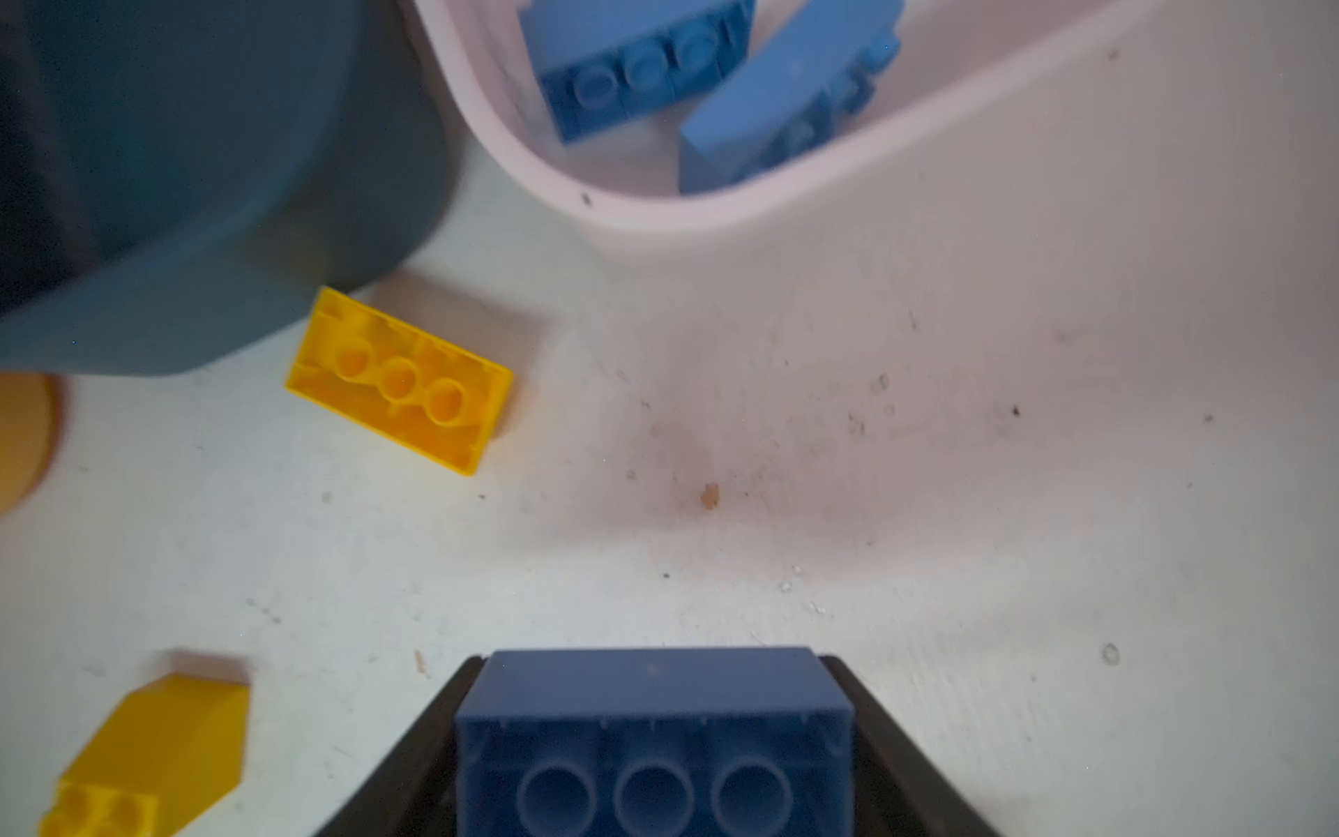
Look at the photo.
The overall length of the yellow lego at (383, 373) works out to 0.064 meters.
Of the blue lego at (662, 742) and the yellow lego at (383, 373), nearest the camera position is the blue lego.
The real-world distance between the white container at (634, 222) and the yellow lego at (383, 373) is approximately 0.093 meters.
In reality, the yellow lego at (383, 373) is 0.031 meters wide.
The dark blue container at (234, 134) and the blue lego at (662, 742) are 0.227 meters apart.
